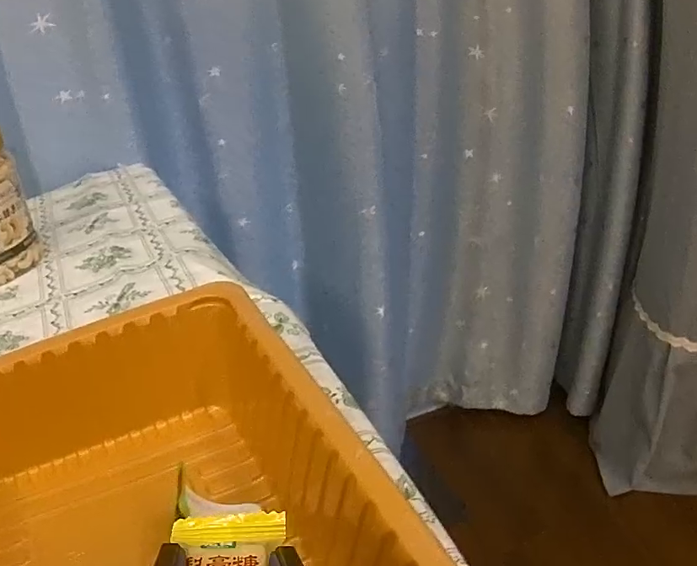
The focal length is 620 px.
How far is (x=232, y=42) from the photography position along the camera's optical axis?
2.815ft

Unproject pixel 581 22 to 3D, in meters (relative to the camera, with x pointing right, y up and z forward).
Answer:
(0.423, 0.472, 1.002)

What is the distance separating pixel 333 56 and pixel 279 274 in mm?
388

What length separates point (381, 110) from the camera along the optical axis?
95.8 cm

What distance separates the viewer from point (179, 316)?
0.35 meters

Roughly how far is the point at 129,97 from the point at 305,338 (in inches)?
20.19

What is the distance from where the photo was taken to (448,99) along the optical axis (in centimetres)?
108.0

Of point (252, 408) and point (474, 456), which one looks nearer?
point (252, 408)

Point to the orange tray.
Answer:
[61,333]

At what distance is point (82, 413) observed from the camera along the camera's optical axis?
33.0 centimetres

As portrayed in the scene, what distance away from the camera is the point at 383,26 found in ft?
2.96

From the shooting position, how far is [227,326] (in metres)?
0.35

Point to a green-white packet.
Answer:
[205, 507]

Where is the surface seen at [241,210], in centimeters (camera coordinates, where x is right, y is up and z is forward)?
(-16.3, 11.6, 97.7)

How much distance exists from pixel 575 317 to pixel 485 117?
1.598 feet

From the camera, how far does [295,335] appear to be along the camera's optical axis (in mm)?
423

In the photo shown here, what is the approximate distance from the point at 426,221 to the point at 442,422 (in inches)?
20.00

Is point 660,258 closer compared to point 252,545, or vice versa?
point 252,545

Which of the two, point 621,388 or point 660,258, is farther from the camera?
point 621,388
